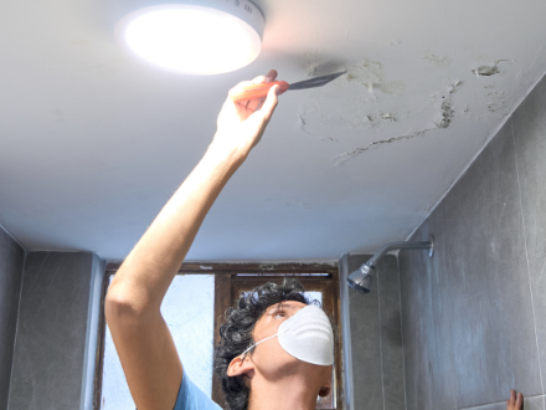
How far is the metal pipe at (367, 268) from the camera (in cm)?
235.4
